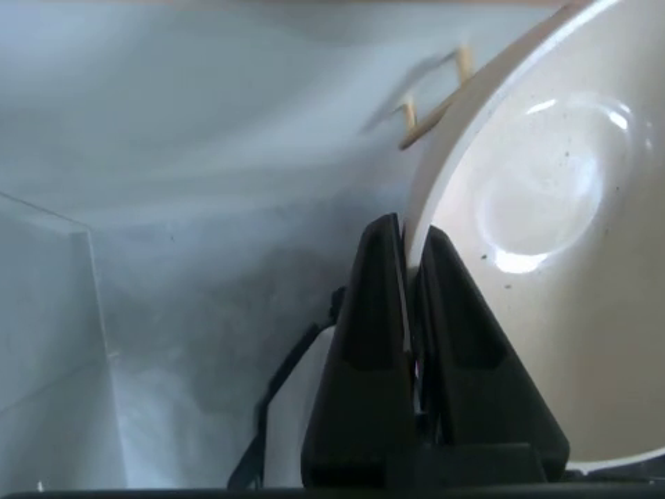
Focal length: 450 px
[INFO] the surface at column 312, row 191 z-depth (mm): 713
[INFO] the surface at column 132, row 394 z-depth (mm): 875
[INFO] the surface at column 214, row 309 z-depth (mm): 899
[INFO] the surface at column 586, row 291 z-depth (mm): 167
[INFO] the surface at column 3, row 329 z-depth (mm): 495
